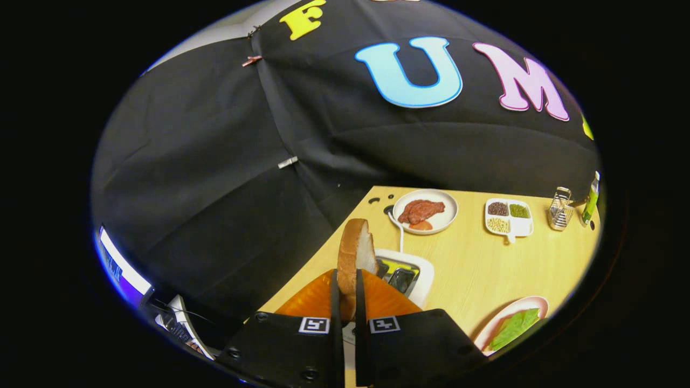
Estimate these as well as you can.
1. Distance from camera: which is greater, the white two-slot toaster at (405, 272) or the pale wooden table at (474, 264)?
pale wooden table
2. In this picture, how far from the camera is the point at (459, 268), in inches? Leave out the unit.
12.7
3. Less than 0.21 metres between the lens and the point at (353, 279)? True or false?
True
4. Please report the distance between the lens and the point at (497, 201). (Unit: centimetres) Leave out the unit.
42.5
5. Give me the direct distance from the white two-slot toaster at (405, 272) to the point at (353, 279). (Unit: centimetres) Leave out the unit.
13.6
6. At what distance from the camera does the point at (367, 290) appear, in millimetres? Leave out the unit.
104
